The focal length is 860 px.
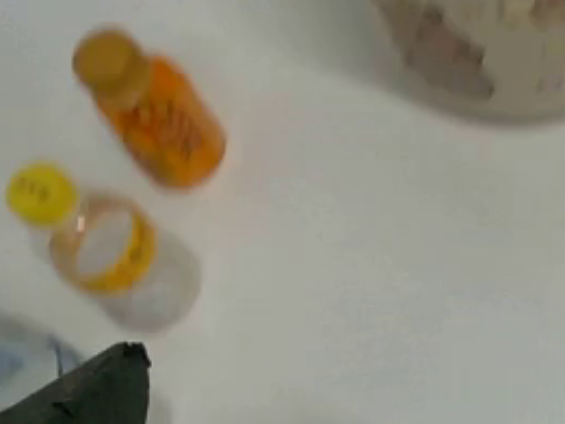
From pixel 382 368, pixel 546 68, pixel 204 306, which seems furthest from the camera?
pixel 204 306

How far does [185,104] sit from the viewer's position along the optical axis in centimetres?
54.4

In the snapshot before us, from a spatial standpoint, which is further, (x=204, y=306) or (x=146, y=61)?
(x=204, y=306)

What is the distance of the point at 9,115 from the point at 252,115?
0.646ft

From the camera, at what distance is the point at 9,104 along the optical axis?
0.682m

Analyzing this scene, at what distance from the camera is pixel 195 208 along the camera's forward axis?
587 mm

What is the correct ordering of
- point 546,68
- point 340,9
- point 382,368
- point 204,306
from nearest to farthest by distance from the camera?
point 546,68 → point 382,368 → point 204,306 → point 340,9

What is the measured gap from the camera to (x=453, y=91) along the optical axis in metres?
0.519

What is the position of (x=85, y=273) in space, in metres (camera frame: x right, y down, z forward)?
(-0.107, 0.034, 0.485)

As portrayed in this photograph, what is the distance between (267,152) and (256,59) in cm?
8.0

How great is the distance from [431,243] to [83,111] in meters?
0.289

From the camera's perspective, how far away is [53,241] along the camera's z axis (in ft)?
1.542

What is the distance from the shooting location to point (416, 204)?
53.6 centimetres

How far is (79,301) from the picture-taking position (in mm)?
584

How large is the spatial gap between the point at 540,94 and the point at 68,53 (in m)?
0.375

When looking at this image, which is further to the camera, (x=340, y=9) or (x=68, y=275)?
(x=340, y=9)

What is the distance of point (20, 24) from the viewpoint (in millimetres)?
716

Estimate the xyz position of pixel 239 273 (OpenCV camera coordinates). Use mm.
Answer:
(-26, 40, 555)

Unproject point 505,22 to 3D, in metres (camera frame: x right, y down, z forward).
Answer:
(0.114, -0.097, 0.428)

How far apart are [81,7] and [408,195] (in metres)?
0.326

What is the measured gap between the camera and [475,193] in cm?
52.7

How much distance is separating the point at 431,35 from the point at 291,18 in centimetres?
18.9
